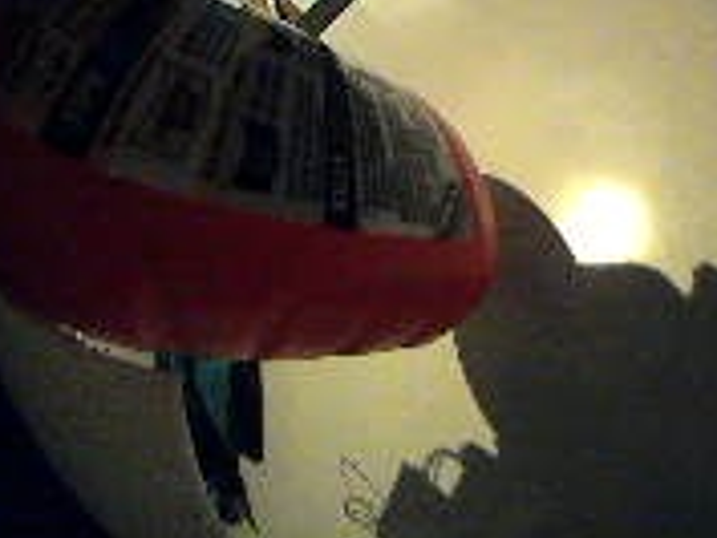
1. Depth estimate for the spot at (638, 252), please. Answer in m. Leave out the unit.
0.080
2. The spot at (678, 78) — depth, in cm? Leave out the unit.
6.1
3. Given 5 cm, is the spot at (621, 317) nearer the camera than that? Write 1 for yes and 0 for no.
0
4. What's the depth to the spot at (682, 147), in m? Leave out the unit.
0.064
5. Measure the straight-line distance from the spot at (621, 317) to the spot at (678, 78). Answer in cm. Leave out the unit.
10.8
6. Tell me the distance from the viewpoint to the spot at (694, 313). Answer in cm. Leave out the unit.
6.3
